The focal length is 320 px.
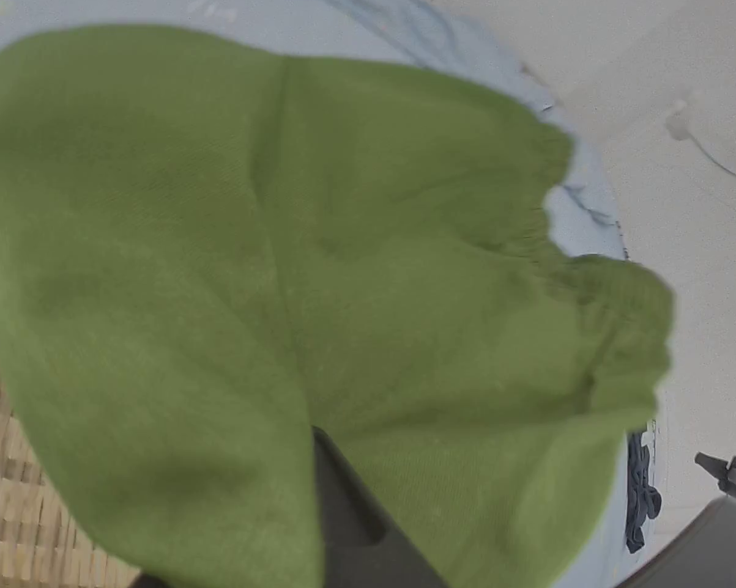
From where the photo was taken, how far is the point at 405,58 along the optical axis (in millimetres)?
415

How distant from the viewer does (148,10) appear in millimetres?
170

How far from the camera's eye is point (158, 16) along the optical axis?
0.17 meters

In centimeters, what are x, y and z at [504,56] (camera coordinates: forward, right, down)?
(61.4, 34.9, -52.8)

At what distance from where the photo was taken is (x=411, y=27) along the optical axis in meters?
0.42

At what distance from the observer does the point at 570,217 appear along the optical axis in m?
0.65

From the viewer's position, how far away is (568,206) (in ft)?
2.21

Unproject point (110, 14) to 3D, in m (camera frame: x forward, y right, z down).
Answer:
(0.145, -0.203, -0.240)

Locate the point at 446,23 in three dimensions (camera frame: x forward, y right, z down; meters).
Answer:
(0.445, 0.167, -0.458)

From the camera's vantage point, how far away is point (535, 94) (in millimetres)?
622

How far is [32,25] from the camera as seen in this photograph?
0.10 meters

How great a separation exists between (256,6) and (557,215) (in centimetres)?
61.0

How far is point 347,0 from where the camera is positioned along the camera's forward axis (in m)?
0.37
